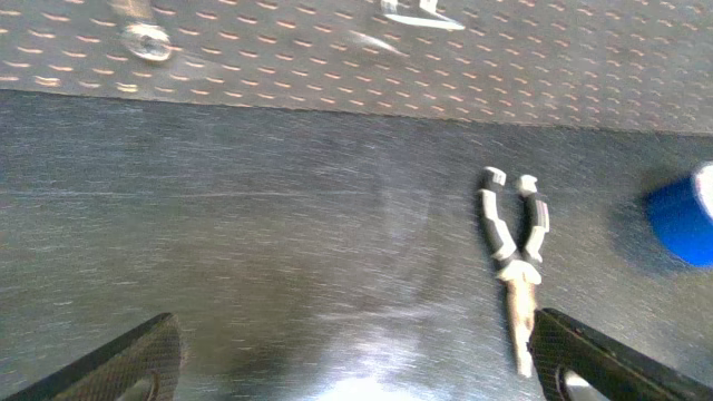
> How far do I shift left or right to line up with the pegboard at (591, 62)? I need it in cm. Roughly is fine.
Right 19 centimetres.
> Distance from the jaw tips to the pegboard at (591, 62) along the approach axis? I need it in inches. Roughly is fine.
11 inches.
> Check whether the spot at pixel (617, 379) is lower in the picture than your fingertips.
Yes.
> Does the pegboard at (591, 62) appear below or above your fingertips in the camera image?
Above.
